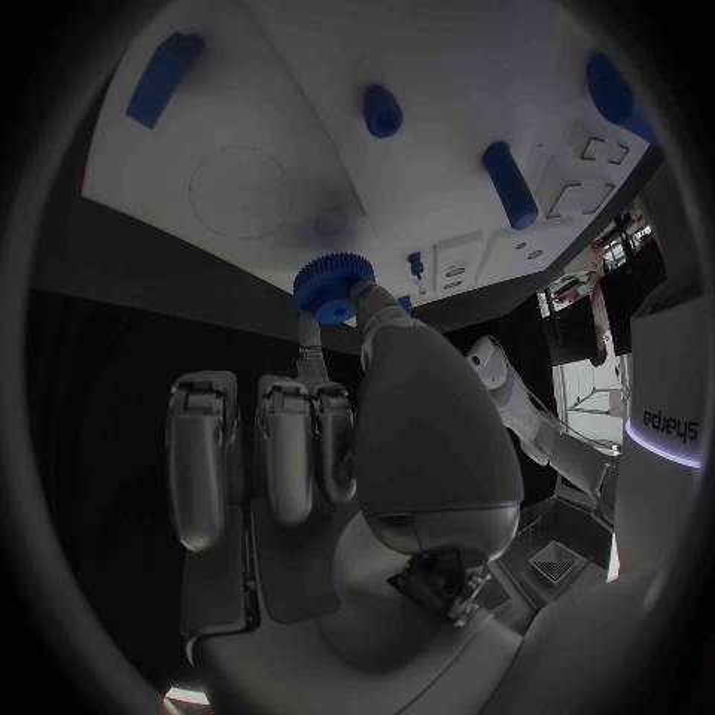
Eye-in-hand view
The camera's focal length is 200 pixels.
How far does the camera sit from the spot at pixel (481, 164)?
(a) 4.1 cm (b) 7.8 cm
b
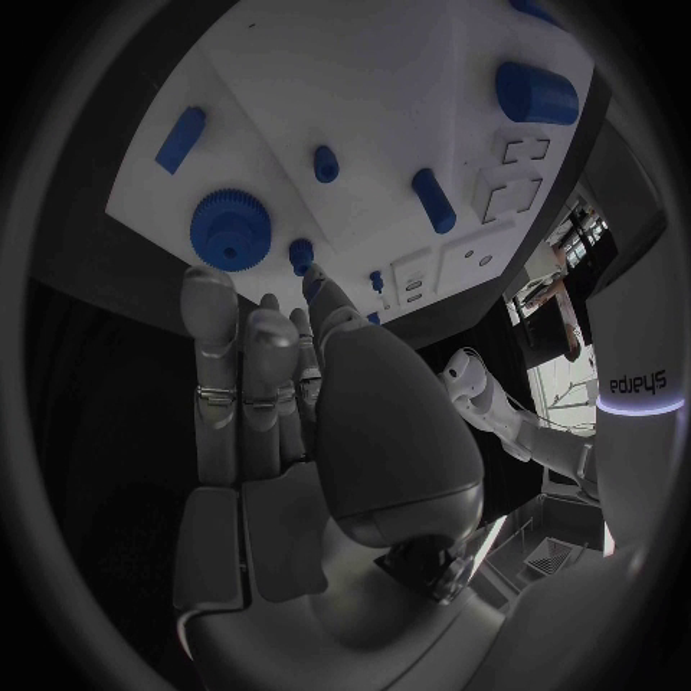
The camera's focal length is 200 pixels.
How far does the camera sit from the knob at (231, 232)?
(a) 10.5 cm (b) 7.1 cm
a
